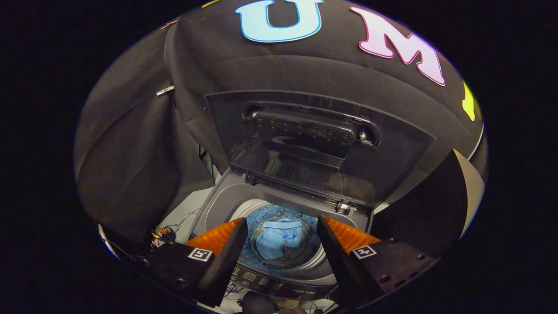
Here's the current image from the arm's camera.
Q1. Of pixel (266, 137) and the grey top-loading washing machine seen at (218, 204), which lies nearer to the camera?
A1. pixel (266, 137)

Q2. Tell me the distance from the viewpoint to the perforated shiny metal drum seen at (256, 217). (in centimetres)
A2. ~36 cm

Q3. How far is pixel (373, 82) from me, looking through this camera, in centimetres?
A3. ~31 cm

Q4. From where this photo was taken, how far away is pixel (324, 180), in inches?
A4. ~10 in

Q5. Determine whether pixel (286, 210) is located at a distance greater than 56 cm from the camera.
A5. no

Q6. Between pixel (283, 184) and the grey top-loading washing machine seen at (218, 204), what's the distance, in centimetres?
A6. ~17 cm

